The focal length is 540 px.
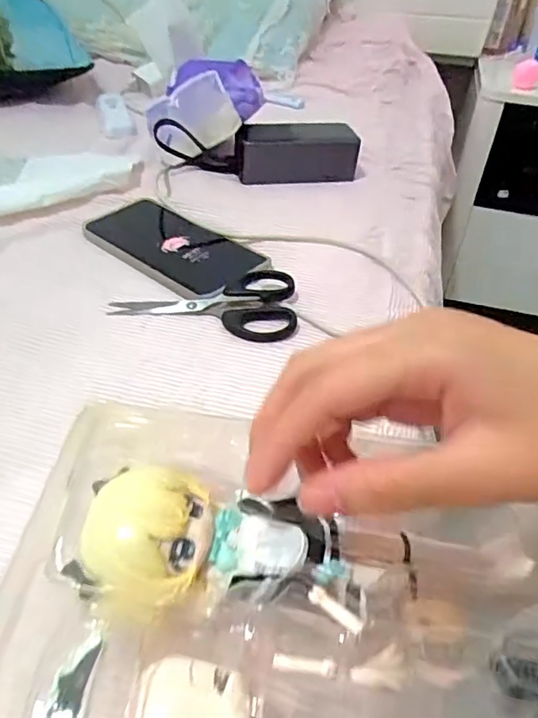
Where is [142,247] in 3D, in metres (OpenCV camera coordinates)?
(-0.106, -0.093, 0.452)

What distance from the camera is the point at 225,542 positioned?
0.655 ft

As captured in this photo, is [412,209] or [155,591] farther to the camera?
[412,209]

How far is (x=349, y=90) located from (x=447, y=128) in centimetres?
16.1

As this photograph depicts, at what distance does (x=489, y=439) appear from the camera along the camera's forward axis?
158 mm

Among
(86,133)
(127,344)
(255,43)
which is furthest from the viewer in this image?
(255,43)

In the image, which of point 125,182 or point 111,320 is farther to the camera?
point 125,182

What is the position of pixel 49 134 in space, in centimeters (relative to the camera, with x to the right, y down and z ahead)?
(-27.6, -28.2, 68.0)

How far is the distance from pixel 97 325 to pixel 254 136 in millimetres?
295

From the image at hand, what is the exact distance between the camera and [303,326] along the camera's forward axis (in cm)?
38.4

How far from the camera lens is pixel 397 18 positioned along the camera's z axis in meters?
0.98

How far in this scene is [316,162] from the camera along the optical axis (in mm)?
582

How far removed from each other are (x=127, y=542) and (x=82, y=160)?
20.30 inches

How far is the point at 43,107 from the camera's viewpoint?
715mm

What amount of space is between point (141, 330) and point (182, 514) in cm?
21.4

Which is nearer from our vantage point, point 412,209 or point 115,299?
point 115,299

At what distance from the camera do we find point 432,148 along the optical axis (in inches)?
28.86

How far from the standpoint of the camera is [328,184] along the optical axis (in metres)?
0.59

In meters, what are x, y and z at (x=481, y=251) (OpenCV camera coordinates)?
(0.413, -0.209, 1.052)

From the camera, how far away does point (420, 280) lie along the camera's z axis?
0.49m

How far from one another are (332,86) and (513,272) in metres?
0.51

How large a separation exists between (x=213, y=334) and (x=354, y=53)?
75.4 cm

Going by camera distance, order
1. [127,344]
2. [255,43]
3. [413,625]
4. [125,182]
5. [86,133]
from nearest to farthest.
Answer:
[413,625], [127,344], [125,182], [86,133], [255,43]
